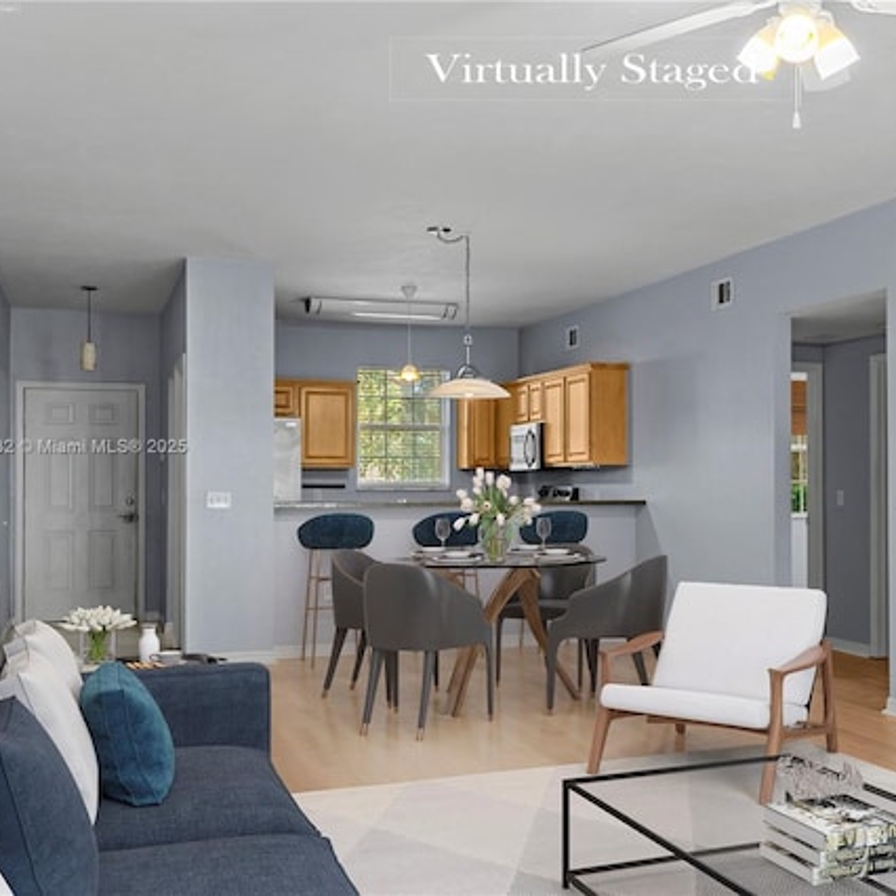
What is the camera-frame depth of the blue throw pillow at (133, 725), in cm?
296.1
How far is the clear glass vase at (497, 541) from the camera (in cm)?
657.8
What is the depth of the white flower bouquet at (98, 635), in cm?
419.5
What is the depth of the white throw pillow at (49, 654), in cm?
334.1
